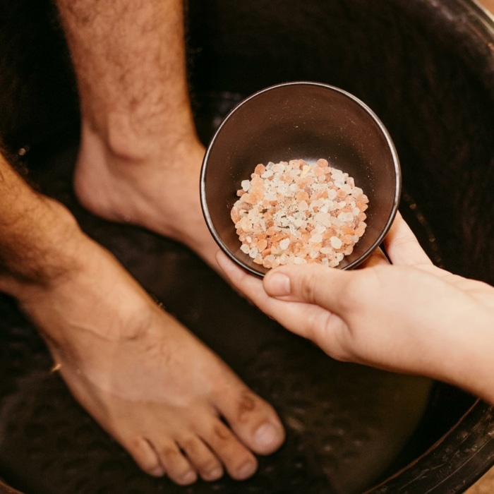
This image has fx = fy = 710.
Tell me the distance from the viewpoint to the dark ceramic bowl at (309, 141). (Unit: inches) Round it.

18 in.

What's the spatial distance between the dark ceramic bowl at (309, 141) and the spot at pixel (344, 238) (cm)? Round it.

8 cm.

